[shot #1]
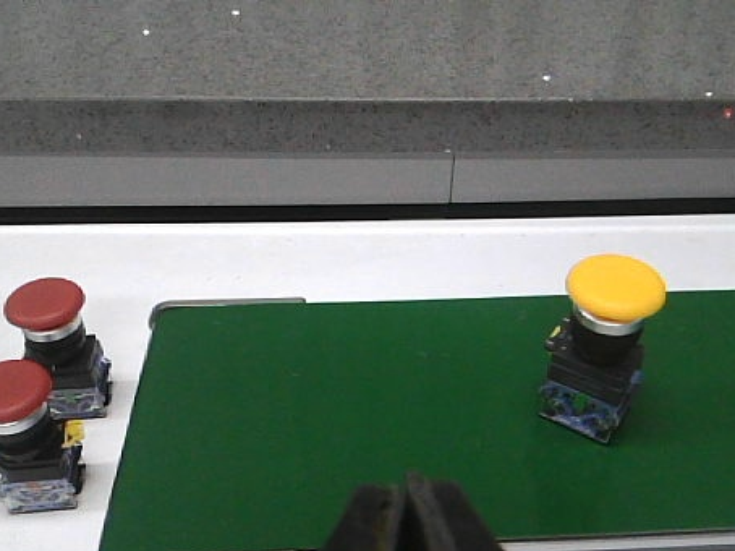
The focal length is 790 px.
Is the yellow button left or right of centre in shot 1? Right.
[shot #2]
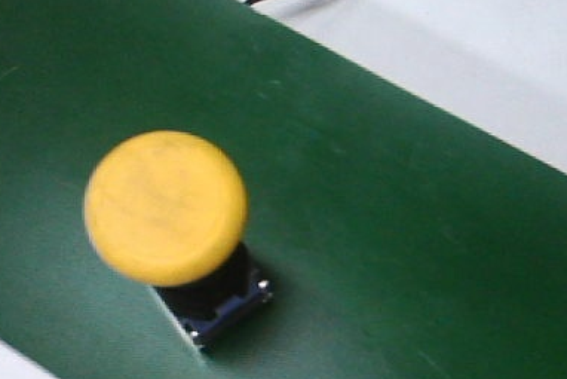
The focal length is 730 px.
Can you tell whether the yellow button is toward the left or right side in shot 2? Left.
